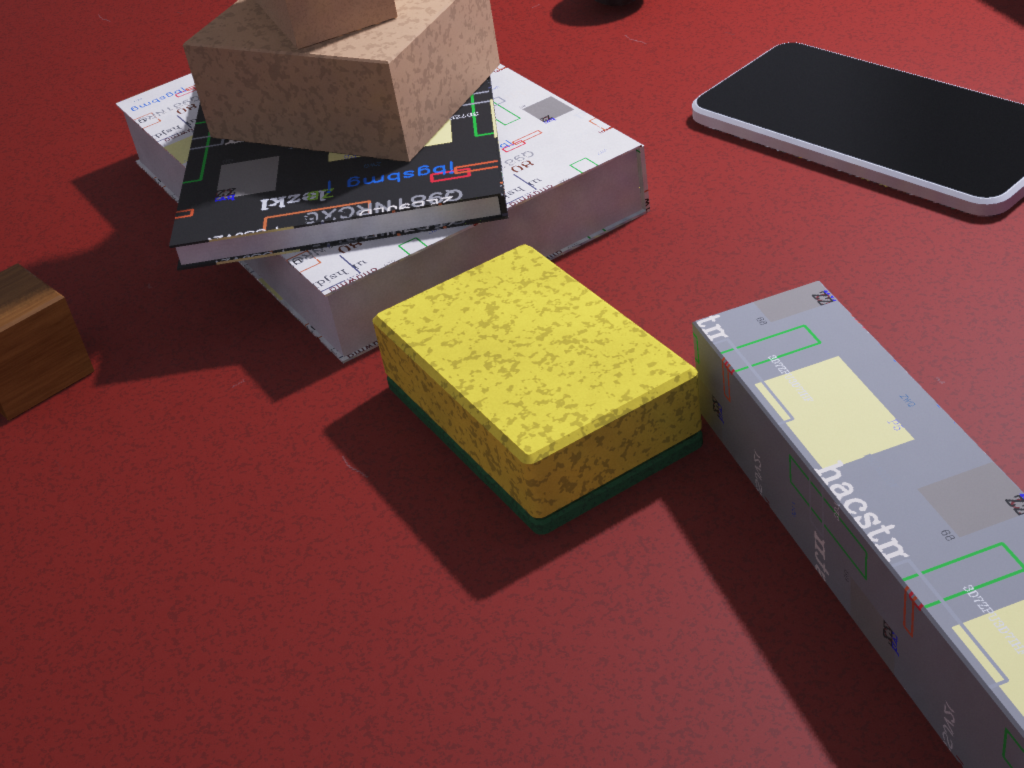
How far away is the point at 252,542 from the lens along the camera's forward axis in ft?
1.51

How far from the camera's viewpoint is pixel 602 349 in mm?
461

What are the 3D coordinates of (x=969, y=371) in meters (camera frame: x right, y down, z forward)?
(0.149, -0.004, 0.476)

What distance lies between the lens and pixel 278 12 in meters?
0.55

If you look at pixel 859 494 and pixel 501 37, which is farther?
pixel 501 37

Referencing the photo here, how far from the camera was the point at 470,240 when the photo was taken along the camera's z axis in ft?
1.76

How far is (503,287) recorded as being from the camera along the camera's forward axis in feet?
1.62

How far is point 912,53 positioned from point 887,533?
340 millimetres

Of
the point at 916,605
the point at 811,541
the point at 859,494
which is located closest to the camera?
the point at 916,605

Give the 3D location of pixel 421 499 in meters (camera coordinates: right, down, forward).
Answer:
(-0.029, 0.037, 0.466)

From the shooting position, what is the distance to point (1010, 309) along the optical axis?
49.8 cm

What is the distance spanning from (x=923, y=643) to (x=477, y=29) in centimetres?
32.1

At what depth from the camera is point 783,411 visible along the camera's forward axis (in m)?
0.42

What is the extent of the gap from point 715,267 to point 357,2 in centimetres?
16.5

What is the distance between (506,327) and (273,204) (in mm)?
118

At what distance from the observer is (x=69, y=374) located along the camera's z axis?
1.765 ft

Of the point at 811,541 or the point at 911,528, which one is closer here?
the point at 911,528

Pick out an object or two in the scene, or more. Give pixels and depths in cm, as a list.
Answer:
- sponge [540, 386]: 45.1 cm
- box [343, 78]: 53.8 cm
